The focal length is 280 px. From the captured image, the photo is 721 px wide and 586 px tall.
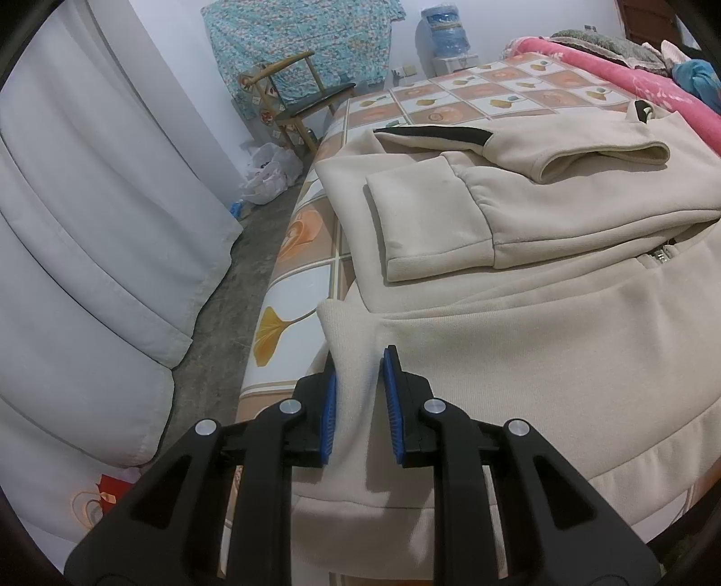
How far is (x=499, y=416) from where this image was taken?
0.317 feet

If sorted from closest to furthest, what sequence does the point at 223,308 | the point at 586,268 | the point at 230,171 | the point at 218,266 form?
the point at 586,268
the point at 223,308
the point at 218,266
the point at 230,171

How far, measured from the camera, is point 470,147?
195mm

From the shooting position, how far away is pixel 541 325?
10.7cm

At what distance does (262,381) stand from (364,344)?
8.8 centimetres

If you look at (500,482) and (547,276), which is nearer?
(500,482)

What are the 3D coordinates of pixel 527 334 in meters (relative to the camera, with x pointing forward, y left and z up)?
(0.108, -0.075, -0.021)

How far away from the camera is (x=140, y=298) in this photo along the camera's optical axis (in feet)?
2.65

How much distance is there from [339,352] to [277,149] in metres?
1.79

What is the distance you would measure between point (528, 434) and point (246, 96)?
2.10m

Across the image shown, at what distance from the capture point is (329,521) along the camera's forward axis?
0.289 ft

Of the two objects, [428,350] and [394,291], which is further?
[394,291]

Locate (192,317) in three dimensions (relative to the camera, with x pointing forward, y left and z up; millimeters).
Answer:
(1042, 740, -129)

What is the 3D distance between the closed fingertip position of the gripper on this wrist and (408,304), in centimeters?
3.8

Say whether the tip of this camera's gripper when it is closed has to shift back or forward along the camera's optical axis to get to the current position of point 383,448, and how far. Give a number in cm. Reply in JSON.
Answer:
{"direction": "back", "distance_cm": 2.9}

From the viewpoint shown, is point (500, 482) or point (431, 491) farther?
point (431, 491)

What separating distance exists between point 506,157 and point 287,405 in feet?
0.70

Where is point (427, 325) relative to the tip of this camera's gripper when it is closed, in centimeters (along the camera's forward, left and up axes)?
(-0.4, -3.1, 1.7)

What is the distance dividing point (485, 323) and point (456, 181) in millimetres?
105

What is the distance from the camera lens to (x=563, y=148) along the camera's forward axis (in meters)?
0.14

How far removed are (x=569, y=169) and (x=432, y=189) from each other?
114 millimetres

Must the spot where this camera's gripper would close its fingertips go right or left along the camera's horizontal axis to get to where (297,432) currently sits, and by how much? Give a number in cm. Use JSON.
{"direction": "left", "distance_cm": 1.8}

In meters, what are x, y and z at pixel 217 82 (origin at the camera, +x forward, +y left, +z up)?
(1.327, 0.996, 1.419)

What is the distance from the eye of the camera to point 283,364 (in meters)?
0.17

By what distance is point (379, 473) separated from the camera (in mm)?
96

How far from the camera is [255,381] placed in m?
0.17

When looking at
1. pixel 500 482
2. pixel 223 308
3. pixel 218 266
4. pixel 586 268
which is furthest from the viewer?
pixel 218 266
